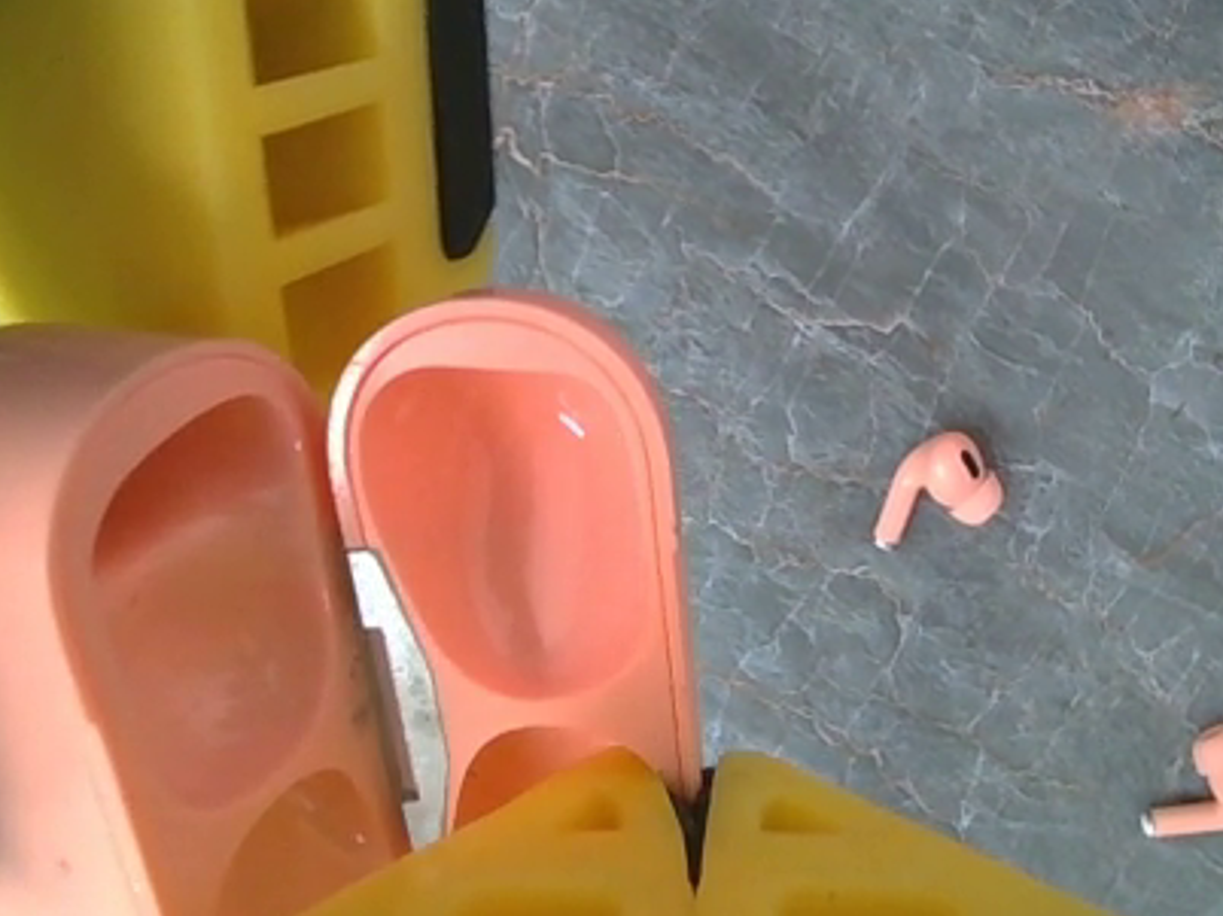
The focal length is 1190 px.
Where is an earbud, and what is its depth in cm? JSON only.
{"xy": [947, 470], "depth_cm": 26.2}
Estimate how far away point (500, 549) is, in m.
0.083
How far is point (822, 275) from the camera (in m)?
0.280
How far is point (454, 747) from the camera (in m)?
0.084
